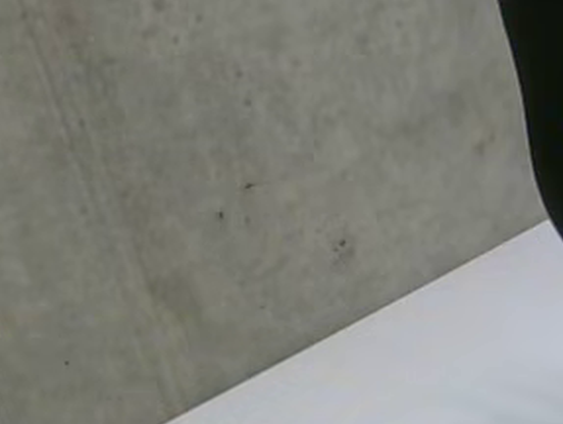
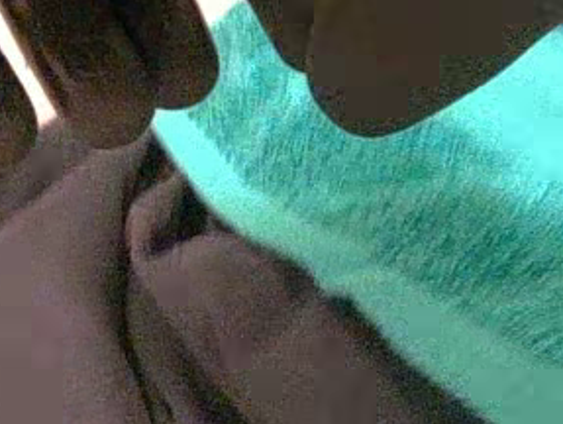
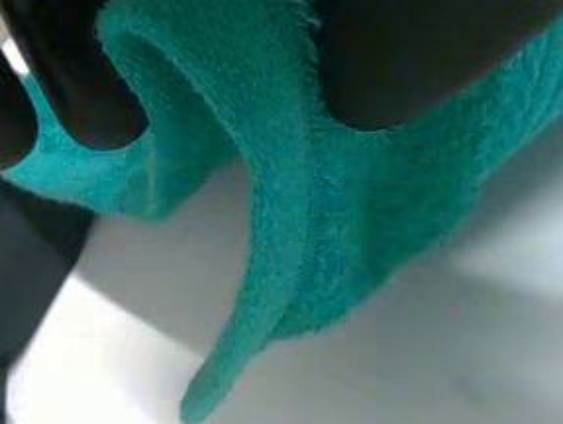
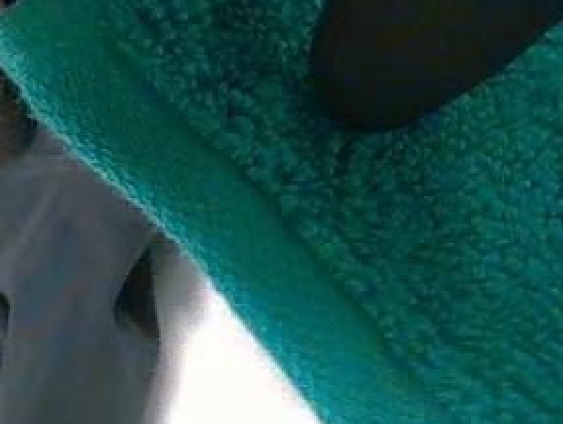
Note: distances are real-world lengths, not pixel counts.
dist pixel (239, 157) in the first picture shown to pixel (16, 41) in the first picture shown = 229 millimetres
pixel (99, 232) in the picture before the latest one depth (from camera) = 283 millimetres
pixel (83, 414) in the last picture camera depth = 211 millimetres
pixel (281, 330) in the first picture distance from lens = 749 millimetres
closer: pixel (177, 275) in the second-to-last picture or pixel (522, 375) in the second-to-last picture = pixel (522, 375) in the second-to-last picture
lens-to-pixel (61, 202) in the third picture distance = 287 millimetres
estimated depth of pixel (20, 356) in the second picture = 193 millimetres
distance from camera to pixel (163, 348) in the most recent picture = 264 millimetres
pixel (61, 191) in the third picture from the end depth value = 223 millimetres
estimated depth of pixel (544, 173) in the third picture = 196 millimetres
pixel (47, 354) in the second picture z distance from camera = 191 millimetres
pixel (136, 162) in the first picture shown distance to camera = 673 millimetres
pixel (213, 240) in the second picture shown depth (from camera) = 204 millimetres
